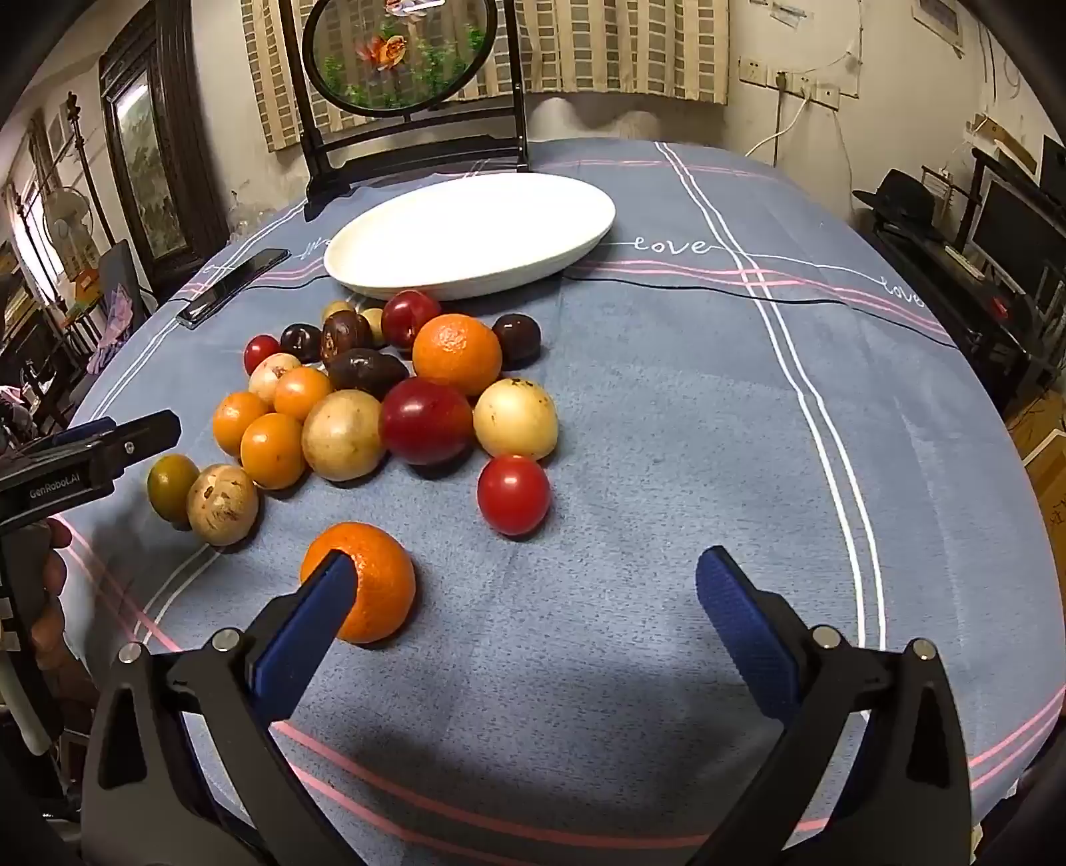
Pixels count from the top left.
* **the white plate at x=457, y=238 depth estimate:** 34.5 centimetres
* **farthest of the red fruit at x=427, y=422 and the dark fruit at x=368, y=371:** the dark fruit
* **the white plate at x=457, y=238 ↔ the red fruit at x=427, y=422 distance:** 25.4 centimetres
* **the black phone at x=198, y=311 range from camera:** 34.0 centimetres
